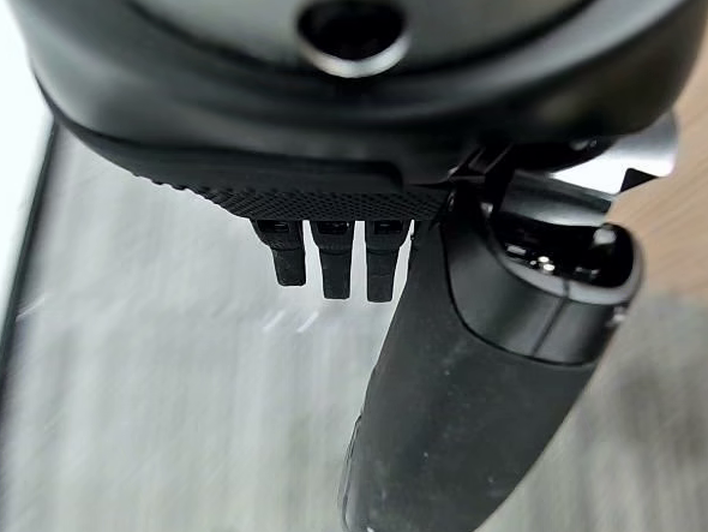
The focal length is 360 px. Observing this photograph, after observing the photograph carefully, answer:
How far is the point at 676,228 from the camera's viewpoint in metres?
0.43

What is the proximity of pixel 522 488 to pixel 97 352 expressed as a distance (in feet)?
2.17

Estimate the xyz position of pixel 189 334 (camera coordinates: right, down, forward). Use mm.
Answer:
(-254, 107, 575)

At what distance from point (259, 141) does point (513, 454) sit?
0.07 meters

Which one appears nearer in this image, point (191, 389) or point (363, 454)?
point (363, 454)

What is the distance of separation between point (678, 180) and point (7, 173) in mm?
905

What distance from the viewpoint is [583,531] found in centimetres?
48.6

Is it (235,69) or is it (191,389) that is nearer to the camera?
(235,69)

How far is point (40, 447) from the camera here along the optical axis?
0.53 meters

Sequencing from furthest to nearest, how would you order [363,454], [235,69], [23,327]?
1. [23,327]
2. [363,454]
3. [235,69]

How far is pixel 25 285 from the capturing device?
1.982ft

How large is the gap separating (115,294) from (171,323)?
0.10 m

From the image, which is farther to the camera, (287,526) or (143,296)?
(143,296)

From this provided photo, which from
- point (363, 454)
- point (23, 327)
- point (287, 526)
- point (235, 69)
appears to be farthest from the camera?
point (23, 327)

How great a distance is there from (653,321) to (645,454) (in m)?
0.21

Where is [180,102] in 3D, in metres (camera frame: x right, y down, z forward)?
(-0.023, -0.022, 0.052)

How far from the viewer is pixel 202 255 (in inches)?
24.19

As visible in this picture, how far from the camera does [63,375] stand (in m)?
0.56

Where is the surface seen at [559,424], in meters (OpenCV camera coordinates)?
(0.035, 0.027, 0.060)

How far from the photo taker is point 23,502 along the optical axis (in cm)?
50.7

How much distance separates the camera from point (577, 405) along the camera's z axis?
0.54m

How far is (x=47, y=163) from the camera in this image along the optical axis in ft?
2.19
